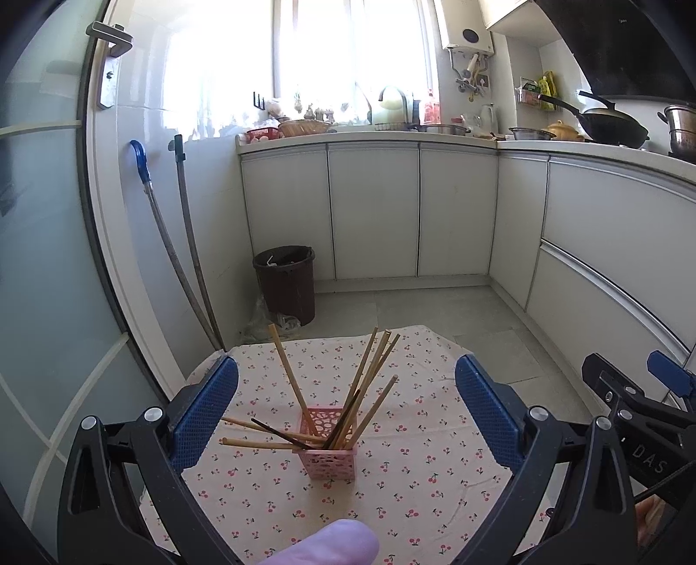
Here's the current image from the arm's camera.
closest to lens, pixel 157,381 or pixel 148,162: pixel 157,381
foreground pick, pixel 456,317 vs pixel 126,346: pixel 126,346
pixel 157,391 z-depth (millimeters): 401
depth at pixel 224,353 (millimeters): 629
distance camera to pixel 301,147 (millimeters): 1055
